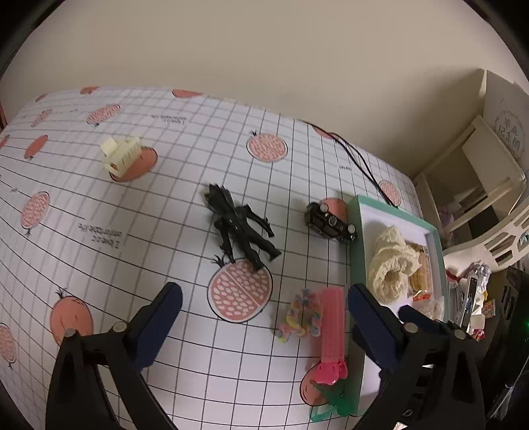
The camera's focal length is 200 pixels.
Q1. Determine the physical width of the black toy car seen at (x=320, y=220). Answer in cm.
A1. 3.0

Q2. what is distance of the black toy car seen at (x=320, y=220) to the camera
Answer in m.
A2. 0.233

